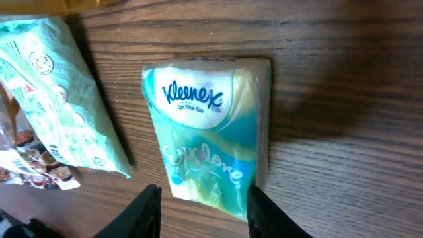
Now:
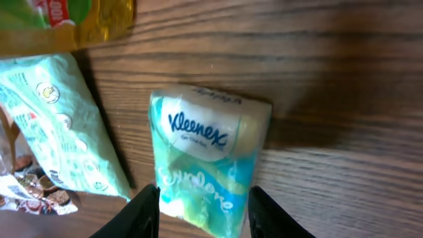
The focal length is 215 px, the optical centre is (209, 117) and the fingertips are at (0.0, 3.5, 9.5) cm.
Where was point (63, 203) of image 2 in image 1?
[66, 179]
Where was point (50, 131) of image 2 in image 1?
[48, 105]
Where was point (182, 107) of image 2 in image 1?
[173, 75]
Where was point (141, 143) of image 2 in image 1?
[139, 119]
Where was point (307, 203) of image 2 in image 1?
[307, 181]
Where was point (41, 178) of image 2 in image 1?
[43, 153]
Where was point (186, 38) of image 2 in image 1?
[184, 2]
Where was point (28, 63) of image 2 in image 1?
[19, 31]
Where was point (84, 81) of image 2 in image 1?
[79, 52]
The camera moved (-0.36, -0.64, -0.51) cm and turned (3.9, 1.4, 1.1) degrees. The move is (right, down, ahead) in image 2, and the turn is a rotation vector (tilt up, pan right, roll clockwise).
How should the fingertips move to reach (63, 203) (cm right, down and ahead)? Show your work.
In image 1: (66, 179)
Lens distortion: small
With the camera's turn undone = (66, 179) rotated by (-3.9, -1.4, -1.1) degrees = (56, 199)
Disparity in x = 56 − 63 = -7 px, too small to triangulate
Depth ≈ 22.0 cm
Right of the camera ≈ -15.1 cm
Down from the camera ≈ 8.9 cm
Offset = (right, down, depth) − fingertips = (-15.1, 8.9, 22.0) − (0.0, 3.5, 9.5) = (-15.1, 5.4, 12.5) cm
Between the fingers? no
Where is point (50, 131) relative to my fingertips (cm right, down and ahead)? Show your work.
In image 1: (48, 105)
Lens distortion: small
With the camera's turn undone = (48, 105) rotated by (-3.9, -1.4, -1.1) degrees = (40, 123)
Disparity in x = 40 − 50 = -10 px
Pixels from centre = 40 − 209 = -169 px
Depth = (focal length × move right − pixels from centre × move ahead) ÷ disparity = (215 × (-0.36) − (-169) × (-0.51)) ÷ (-10) = (-77.4 − 86.19) ÷ (-10) = -163.59 ÷ (-10) = 16.4 cm
Right of the camera ≈ -12.3 cm
Down from the camera ≈ 1.1 cm
Offset = (right, down, depth) − fingertips = (-12.3, 1.1, 16.4) − (0.0, 3.5, 9.5) = (-12.3, -2.4, 6.9) cm
Between the fingers? no
